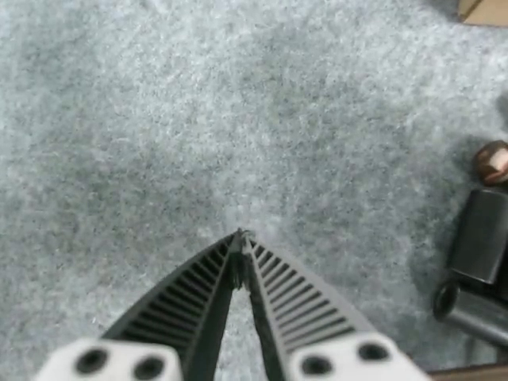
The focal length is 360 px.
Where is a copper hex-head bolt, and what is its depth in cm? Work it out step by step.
Position in the image: (490, 159)
Edge pixels: (490, 142), (490, 185)
Apparent size = 185 − 142 = 43 px
Physical size ≈ 1.7 cm
Distance from the camera = focal length × physical size / apparent size = 360 × 1.7 / 43 = 14.2 cm
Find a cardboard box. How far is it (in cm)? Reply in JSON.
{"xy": [477, 12], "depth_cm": 14.7}
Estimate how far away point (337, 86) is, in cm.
16.0
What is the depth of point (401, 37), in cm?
16.0
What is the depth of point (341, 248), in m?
0.153
